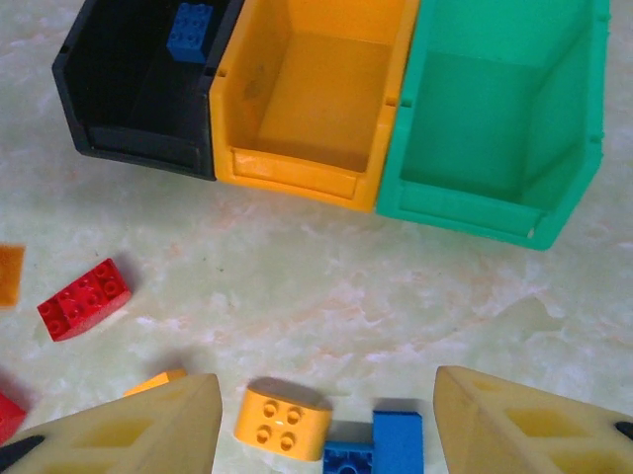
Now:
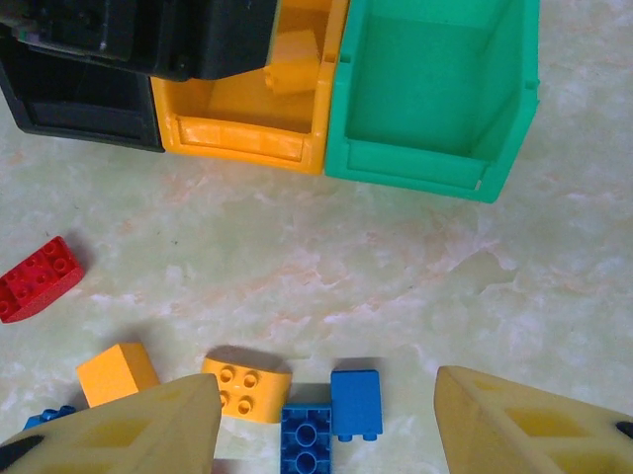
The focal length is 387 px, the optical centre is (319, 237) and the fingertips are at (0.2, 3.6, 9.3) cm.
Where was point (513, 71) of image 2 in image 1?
[575, 121]
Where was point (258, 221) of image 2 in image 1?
[304, 253]
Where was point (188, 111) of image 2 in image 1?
[243, 143]
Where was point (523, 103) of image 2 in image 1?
[587, 157]
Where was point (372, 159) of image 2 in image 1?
[425, 202]
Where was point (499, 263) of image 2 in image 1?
[547, 310]
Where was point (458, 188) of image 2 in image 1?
[510, 234]
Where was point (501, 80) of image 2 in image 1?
[560, 127]
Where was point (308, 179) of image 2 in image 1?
[355, 214]
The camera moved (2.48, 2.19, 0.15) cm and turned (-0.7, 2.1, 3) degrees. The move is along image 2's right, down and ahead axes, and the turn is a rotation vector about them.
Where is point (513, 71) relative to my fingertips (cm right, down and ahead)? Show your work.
Same point in image 1: (575, 121)
Lens distortion: small
With the camera's turn undone = (575, 121) rotated by (0.7, -2.1, -3) degrees = (550, 106)
Shift in x = 550 − 513 = 37 px
Pixels from centre = 550 − 319 = 231 px
Depth = (focal length × move right − pixels from centre × move ahead) / shift = (387 × 2.48 − 231 × 0.15) / 37 = (959.76 − 34.65) / 37 = 925.11 / 37 = 25.0 cm
Right of the camera ≈ 12.7 cm
Down from the camera ≈ -10.9 cm
From the fingertips = (right, down, depth) − fingertips = (12.7, -10.9, 25.0) − (0.2, 3.6, 9.3) = (12.5, -14.5, 15.7) cm
Would closing now pinch that exact spot? no
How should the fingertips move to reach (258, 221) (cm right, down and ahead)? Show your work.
Same point in image 1: (304, 253)
Lens distortion: small
With the camera's turn undone = (304, 253) rotated by (0.7, -2.1, -3) degrees = (291, 249)
Shift in x = 291 − 258 = 33 px
Pixels from centre = 291 − 319 = -28 px
Depth = (focal length × move right − pixels from centre × move ahead) / shift = (387 × 2.48 − (-28) × 0.15) / 33 = (959.76 − (-4.2)) / 33 = 963.96 / 33 = 29.2 cm
Right of the camera = (x − centre x) × depth / focal length = (258 − 319) × 29.2 / 387 = -4.6 cm
Down from the camera = (y − centre y) × depth / focal length = (221 − 237) × 29.2 / 387 = -1.2 cm
From the fingertips = (right, down, depth) − fingertips = (-4.6, -1.2, 29.2) − (0.2, 3.6, 9.3) = (-4.8, -4.8, 19.9) cm
Would closing now pinch that exact spot? no
